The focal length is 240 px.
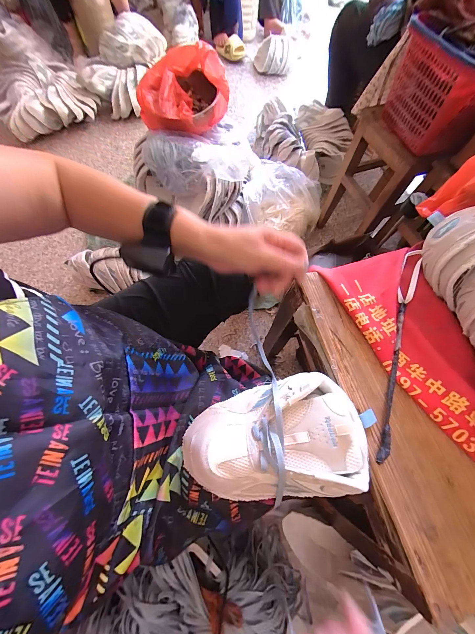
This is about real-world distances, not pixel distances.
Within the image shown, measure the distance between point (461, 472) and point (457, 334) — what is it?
179 millimetres

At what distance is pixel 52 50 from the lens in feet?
4.192

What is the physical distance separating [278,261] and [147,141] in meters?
0.643

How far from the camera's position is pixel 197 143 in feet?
2.239

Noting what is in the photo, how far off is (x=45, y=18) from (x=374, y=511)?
7.544 feet

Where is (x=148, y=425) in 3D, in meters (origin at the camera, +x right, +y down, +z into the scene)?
(-0.108, 0.132, 0.294)

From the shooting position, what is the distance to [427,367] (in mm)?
340

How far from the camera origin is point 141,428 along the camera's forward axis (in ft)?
0.916

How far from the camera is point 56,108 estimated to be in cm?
107.6

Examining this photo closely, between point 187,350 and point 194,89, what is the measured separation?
81.3 centimetres

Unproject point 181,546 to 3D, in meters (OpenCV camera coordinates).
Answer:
(-0.075, 0.311, 0.328)

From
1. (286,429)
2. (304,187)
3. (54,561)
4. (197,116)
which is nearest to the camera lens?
(54,561)

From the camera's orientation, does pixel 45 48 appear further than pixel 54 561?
Yes

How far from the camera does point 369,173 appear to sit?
1140 mm

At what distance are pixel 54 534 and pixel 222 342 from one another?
26.73 inches

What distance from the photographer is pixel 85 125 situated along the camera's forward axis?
1138 mm

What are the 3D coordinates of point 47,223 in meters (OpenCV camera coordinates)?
(-0.231, -0.113, 0.293)

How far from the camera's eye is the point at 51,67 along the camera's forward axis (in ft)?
3.397

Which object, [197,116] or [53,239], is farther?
[53,239]

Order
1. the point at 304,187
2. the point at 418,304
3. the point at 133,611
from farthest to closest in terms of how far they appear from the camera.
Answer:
the point at 304,187
the point at 133,611
the point at 418,304

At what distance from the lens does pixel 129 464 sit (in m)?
0.251

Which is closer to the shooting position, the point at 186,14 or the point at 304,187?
the point at 304,187

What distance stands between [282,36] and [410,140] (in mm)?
1371
